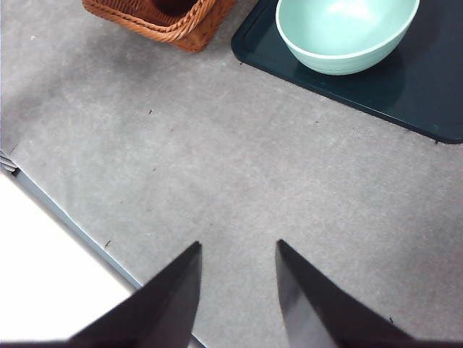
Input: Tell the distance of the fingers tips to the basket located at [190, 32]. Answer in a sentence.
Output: From the end effector fingertips to the basket located at [190, 32] it is 29.6 cm.
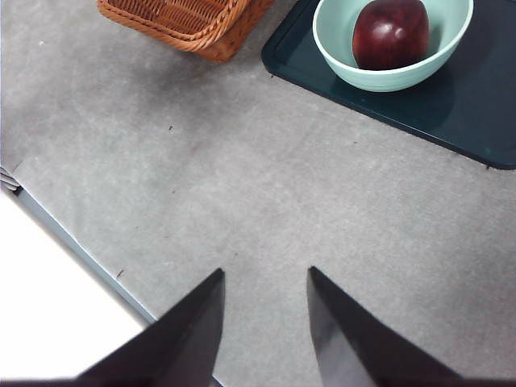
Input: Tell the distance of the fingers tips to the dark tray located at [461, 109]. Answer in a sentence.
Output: From the end effector fingertips to the dark tray located at [461, 109] it is 25.9 cm.
